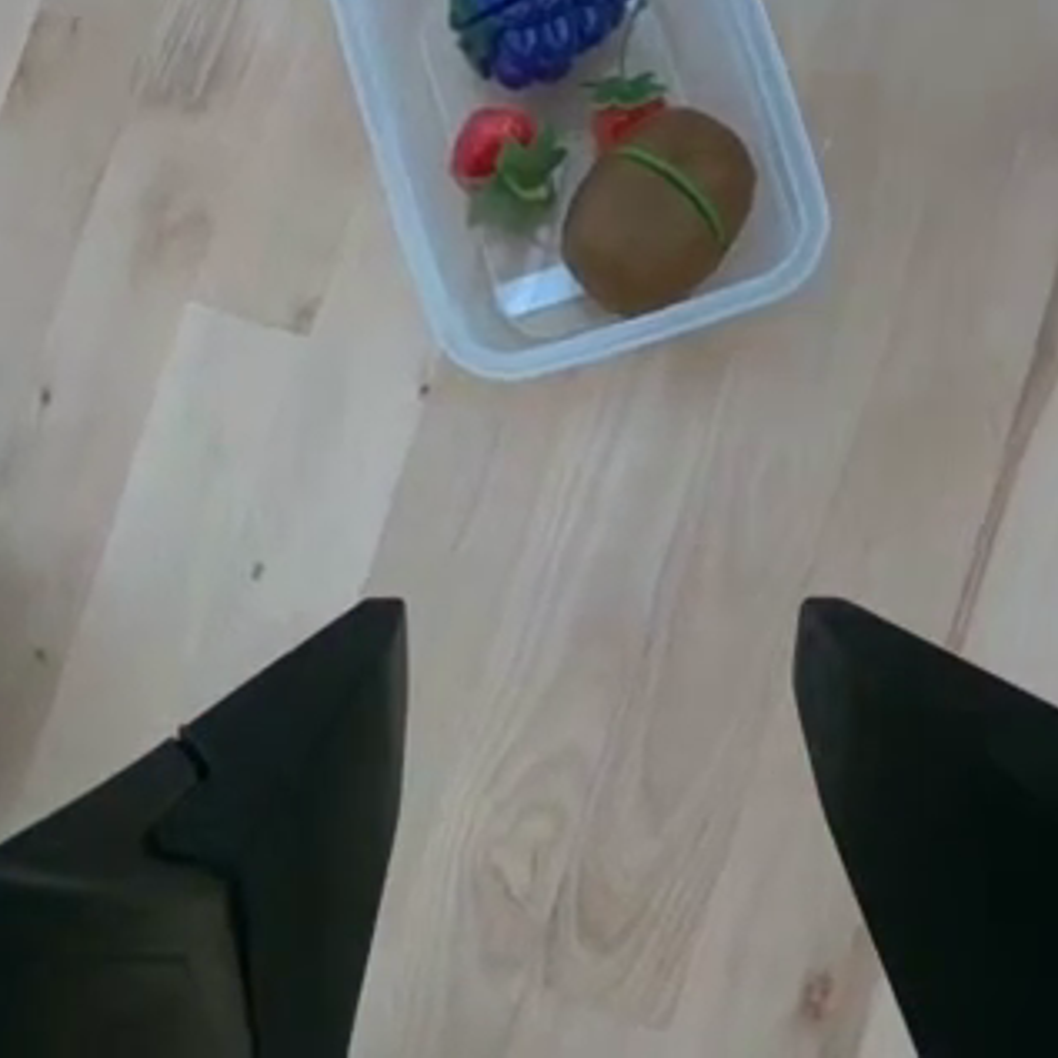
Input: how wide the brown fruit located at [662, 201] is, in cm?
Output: About 6.5 cm.
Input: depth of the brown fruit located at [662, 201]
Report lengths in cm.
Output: About 32.0 cm.
